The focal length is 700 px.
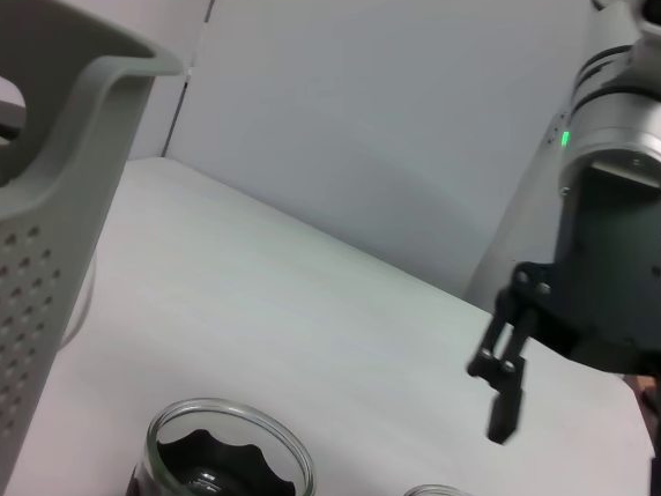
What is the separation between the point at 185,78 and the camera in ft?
2.595

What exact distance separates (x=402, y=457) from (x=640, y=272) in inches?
7.33

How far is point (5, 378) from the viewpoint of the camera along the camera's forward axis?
0.743 feet

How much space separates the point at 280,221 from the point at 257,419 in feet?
1.462

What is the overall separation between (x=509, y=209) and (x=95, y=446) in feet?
1.795

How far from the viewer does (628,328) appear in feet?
0.998

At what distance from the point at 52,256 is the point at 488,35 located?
0.606 metres

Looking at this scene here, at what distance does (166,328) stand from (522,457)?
0.852ft

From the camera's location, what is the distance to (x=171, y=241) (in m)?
0.598

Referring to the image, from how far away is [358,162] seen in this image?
782 millimetres

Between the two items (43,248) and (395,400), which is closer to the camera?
(43,248)

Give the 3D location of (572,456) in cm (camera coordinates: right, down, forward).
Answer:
(17.8, 15.3, 52.5)

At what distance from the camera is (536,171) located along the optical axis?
2.476ft

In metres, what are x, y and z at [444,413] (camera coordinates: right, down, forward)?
(0.081, 0.118, 0.507)

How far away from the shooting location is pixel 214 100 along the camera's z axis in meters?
0.795

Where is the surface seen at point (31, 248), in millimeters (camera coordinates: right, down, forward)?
(-86, 0, 204)

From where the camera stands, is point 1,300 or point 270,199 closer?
point 1,300

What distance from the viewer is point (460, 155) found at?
761 millimetres

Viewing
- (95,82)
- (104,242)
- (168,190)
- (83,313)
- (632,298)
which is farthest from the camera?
(168,190)

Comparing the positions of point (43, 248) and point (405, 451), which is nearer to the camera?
point (43, 248)

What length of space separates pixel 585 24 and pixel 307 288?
0.385 m

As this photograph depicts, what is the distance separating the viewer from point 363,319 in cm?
60.5

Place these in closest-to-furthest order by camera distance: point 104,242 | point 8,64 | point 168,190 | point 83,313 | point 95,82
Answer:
point 95,82, point 8,64, point 83,313, point 104,242, point 168,190
